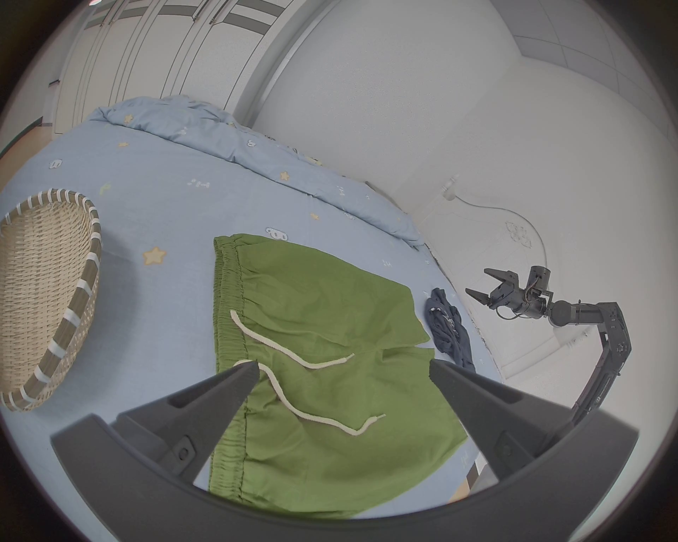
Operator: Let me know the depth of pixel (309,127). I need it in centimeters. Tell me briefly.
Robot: I'd say 123.5 centimetres.
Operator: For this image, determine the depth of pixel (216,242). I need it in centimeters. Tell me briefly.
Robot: The camera is 25.8 centimetres from pixel (216,242).
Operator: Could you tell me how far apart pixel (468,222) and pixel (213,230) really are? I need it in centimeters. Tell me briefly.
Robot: Around 143.6 centimetres.
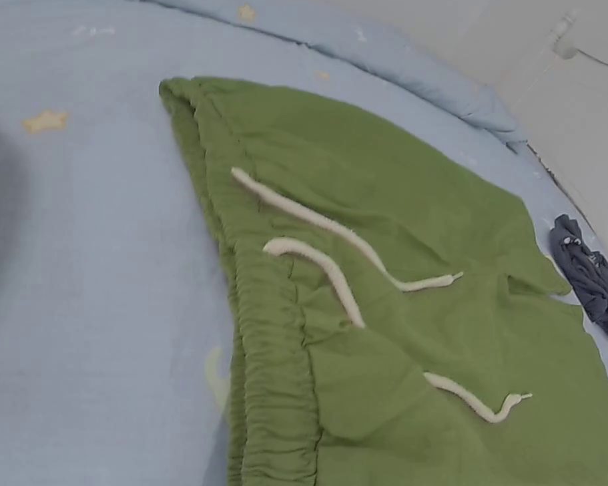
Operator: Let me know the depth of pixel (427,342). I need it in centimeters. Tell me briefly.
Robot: I'd say 19.4 centimetres.
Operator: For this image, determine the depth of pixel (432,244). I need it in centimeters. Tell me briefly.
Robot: The camera is 27.4 centimetres from pixel (432,244).
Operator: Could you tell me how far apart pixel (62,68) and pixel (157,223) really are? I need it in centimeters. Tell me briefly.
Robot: Around 22.4 centimetres.
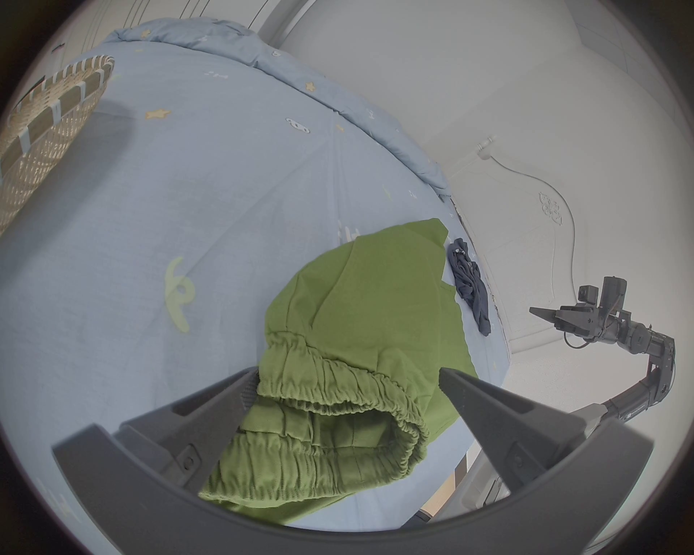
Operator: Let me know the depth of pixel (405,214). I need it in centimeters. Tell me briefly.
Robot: I'd say 42.9 centimetres.
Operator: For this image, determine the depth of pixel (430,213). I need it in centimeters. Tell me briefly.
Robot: The camera is 61.4 centimetres from pixel (430,213).
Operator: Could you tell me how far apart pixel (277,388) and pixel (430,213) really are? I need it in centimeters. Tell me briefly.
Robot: Around 69.2 centimetres.
